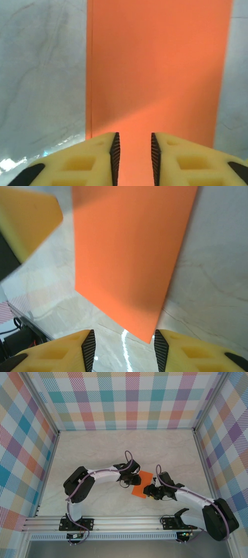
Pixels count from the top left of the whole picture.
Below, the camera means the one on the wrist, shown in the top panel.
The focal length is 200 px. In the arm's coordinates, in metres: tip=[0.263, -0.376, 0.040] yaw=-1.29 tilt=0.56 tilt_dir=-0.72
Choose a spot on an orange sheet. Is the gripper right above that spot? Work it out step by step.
Orange sheet: pixel (161, 48)
Where the gripper would land: (116, 124)
Offset right in the image ~ 0.028 m
Offset up in the image ~ 0.042 m
Image right, in the arm's axes = (cos(yaw), sin(yaw)) = (cos(-1.29), sin(-1.29)) = (0.277, -0.961)
Image up, in the arm's axes = (-sin(yaw), cos(yaw)) = (0.961, 0.277)
Move = offset right * image right + offset up * image up = 0.028 * (0.277, -0.961) + 0.042 * (0.961, 0.277) = (0.048, -0.015) m
New position = tip + move = (0.263, -0.376) + (0.048, -0.015) = (0.311, -0.391) m
Distance to move = sqrt(0.048**2 + (-0.015)**2) = 0.050 m
Lined up (within 0.02 m)? 0.050 >= 0.02, so no
